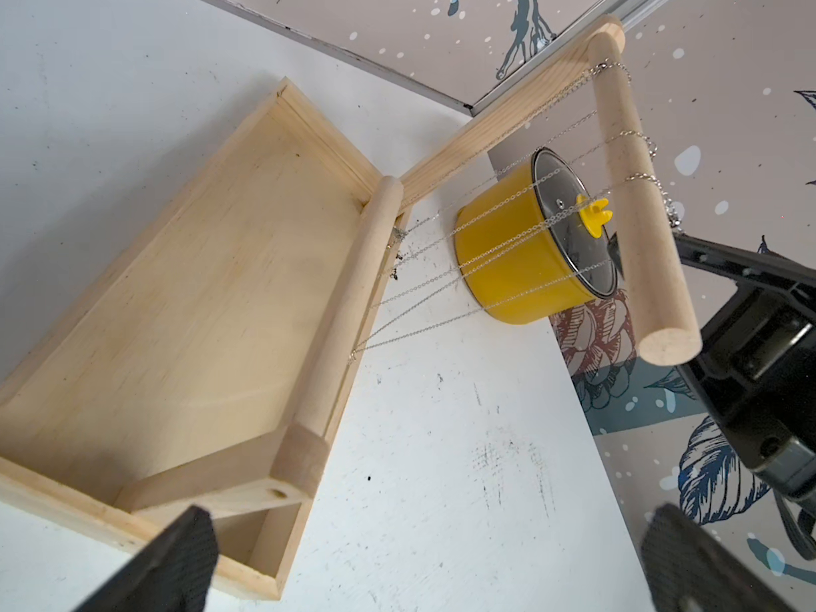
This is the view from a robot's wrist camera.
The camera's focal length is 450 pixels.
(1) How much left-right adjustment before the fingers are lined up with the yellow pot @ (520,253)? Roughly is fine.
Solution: right: 9 centimetres
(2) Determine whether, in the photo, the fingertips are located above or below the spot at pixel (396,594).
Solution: above
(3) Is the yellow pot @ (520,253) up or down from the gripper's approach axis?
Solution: down
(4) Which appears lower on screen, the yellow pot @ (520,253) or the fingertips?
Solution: the fingertips
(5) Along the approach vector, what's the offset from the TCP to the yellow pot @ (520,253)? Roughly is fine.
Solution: 35 centimetres
